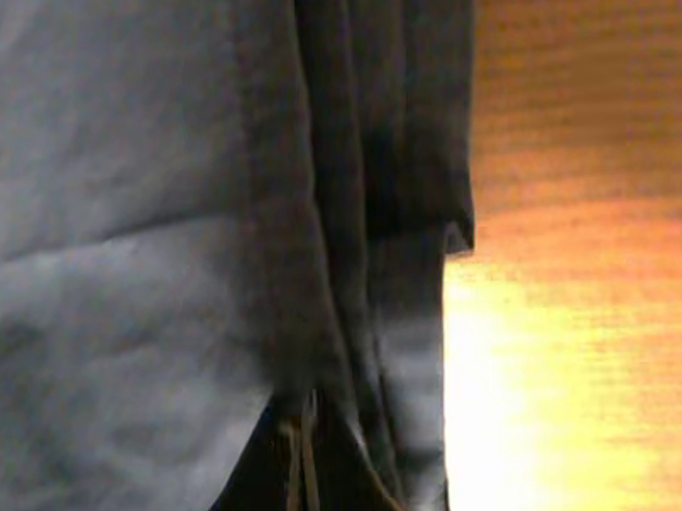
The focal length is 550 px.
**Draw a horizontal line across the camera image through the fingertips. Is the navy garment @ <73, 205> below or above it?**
above

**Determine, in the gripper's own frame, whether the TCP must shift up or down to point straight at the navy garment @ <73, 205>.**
up

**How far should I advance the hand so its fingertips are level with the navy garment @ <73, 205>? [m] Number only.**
0.029

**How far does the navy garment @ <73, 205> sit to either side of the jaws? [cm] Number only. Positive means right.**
-4.4

